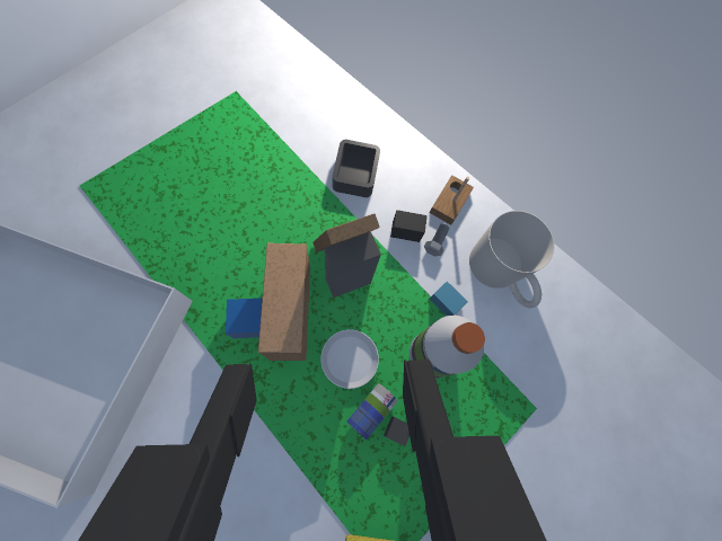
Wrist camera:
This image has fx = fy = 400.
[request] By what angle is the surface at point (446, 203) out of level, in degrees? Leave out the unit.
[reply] 0
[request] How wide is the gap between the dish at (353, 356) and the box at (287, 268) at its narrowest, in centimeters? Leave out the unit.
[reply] 2
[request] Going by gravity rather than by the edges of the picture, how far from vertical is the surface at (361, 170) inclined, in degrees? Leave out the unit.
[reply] 90
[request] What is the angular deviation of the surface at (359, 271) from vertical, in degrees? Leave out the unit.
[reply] 0
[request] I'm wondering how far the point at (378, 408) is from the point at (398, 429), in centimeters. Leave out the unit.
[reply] 4
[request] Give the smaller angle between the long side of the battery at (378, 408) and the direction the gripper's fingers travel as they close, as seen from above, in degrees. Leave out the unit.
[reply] 47
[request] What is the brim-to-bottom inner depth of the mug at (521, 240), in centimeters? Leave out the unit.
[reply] 8
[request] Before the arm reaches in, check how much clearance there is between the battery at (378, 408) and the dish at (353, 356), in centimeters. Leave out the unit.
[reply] 1
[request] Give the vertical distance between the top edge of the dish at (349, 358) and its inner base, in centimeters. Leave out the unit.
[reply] 1
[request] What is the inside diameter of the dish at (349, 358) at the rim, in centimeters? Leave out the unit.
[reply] 7
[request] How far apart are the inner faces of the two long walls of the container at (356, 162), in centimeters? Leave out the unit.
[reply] 5
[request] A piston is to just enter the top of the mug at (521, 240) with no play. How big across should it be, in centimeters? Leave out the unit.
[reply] 8
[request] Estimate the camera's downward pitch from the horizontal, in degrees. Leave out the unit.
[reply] 71
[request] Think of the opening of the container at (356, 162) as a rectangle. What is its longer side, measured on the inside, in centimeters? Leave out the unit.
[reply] 6
